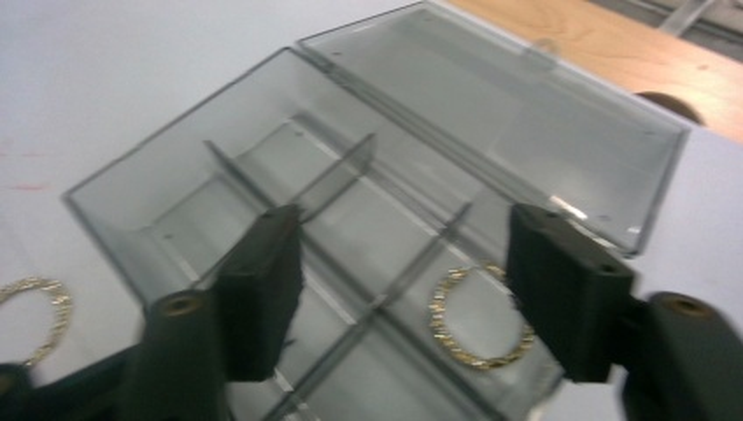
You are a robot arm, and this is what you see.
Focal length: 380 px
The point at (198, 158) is 1.8 centimeters above the table.
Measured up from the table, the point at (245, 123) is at 2.0 centimeters.
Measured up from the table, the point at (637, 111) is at 0.0 centimeters.
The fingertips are 7.1 centimeters off the table.
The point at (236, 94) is 3.9 centimeters above the table.
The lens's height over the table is 17.2 centimeters.
